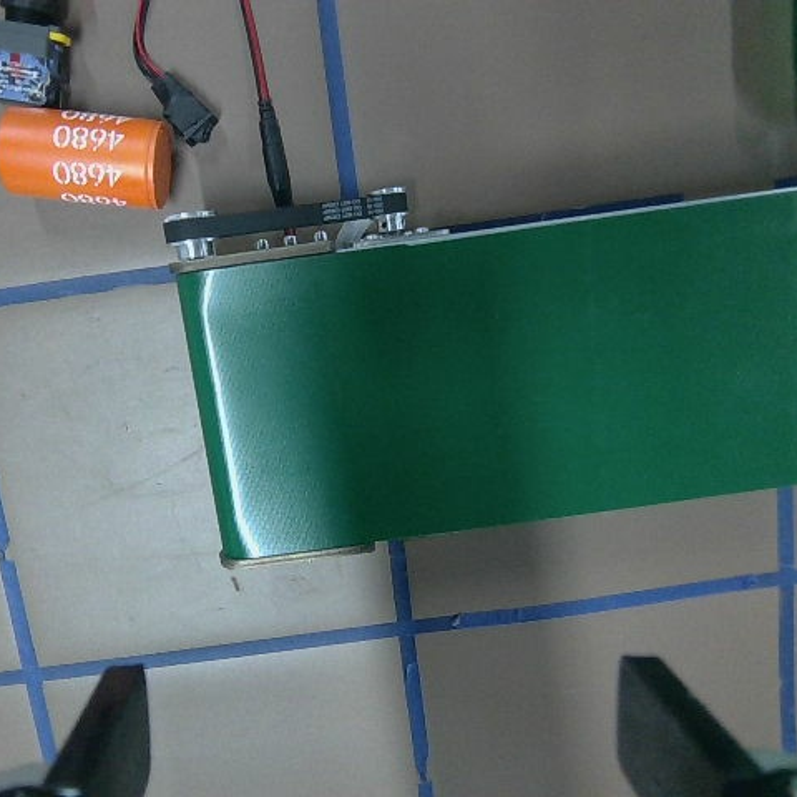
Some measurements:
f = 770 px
- Gripper-to-plain orange cylinder alignment offset, please. Measure in centimeters. Tell me briefly.
- Roughly 13.8 centimetres to the left and 15.4 centimetres up.
- In the approach direction, what's the distance between the fingertips and the plain orange cylinder? Measure in centimeters. Answer in a sentence.
- It's 24.5 centimetres.
